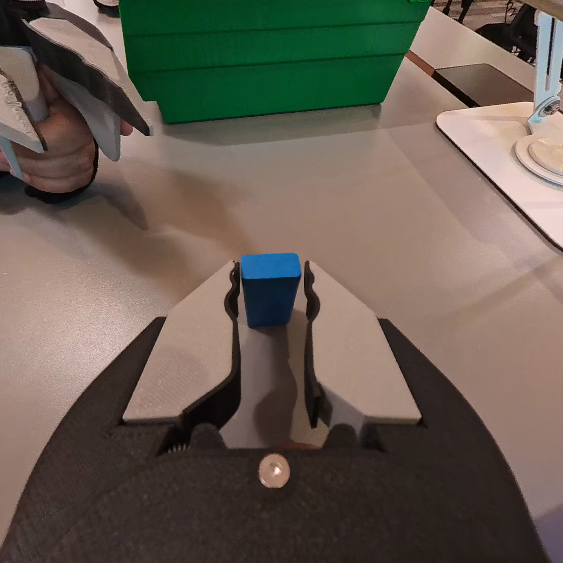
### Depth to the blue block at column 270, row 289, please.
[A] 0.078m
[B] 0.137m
B

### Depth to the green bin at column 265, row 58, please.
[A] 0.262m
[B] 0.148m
A

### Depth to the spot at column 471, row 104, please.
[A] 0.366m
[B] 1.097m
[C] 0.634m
A

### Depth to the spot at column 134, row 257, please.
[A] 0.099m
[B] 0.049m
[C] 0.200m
C

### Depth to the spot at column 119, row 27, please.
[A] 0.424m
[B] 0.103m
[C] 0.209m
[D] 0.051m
A

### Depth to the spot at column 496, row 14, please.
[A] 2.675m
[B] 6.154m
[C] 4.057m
A

